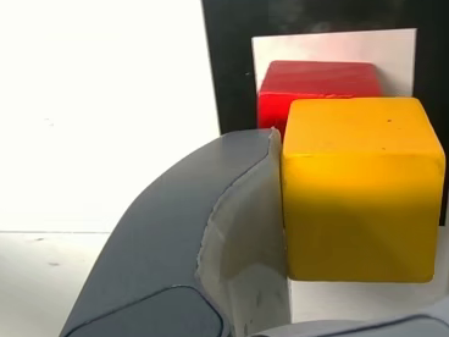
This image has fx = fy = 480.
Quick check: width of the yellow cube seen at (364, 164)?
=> I'd put it at 3.7 cm.
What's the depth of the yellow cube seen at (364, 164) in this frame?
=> I'd say 11.2 cm.
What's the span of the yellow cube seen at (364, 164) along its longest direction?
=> It's 5.3 cm long.
